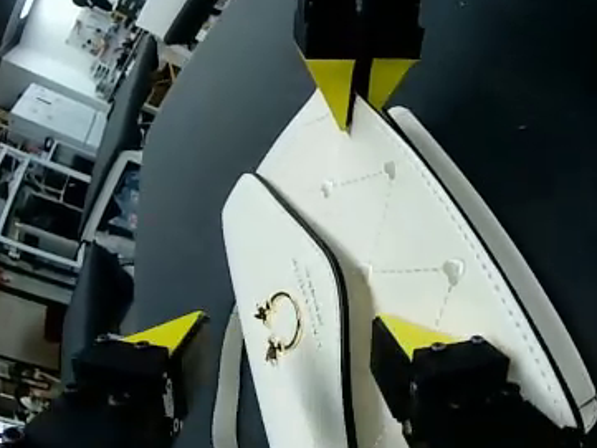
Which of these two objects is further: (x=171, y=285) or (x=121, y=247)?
(x=121, y=247)

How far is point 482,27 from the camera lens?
0.549 ft

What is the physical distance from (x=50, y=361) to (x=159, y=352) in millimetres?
4696

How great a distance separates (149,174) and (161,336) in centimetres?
61.4

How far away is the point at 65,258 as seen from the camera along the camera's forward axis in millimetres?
2461

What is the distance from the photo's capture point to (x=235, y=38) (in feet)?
1.620

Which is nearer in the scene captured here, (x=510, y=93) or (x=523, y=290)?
(x=523, y=290)

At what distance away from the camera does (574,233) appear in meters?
0.113

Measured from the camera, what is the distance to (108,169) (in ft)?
4.439

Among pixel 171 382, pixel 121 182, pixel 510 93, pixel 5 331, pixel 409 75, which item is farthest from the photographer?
pixel 5 331

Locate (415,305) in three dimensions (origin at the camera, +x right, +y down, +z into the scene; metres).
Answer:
(0.040, 0.028, 0.113)

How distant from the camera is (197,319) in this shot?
114 mm

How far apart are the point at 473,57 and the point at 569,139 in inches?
3.17

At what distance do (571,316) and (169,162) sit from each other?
57.2 centimetres

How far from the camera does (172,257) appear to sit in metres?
0.425

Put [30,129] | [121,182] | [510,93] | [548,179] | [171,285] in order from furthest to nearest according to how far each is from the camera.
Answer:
[30,129] → [121,182] → [171,285] → [510,93] → [548,179]

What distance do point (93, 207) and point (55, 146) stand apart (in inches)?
117.77

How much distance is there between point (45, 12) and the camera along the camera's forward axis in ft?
12.281

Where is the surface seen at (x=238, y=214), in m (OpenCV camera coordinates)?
(-0.036, -0.006, 0.211)

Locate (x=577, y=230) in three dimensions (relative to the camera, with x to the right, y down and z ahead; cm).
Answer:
(11.7, 0.5, 11.2)

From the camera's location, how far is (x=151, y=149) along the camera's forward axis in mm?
707

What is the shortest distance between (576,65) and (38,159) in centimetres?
441.1

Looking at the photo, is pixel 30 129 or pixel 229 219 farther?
pixel 30 129
